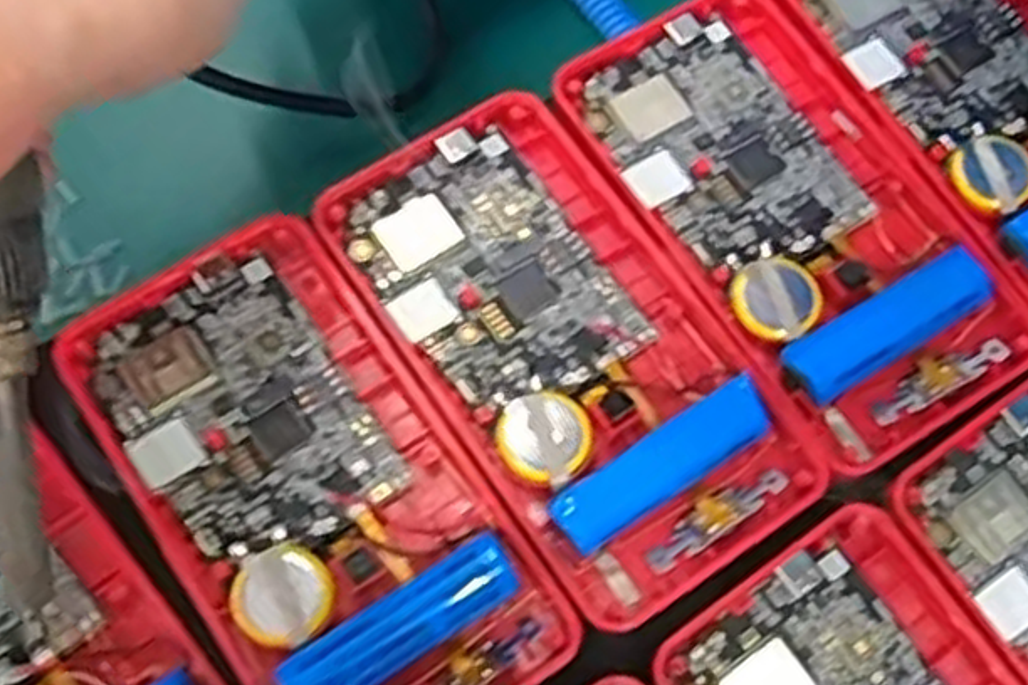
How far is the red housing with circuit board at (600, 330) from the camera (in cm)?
24.9
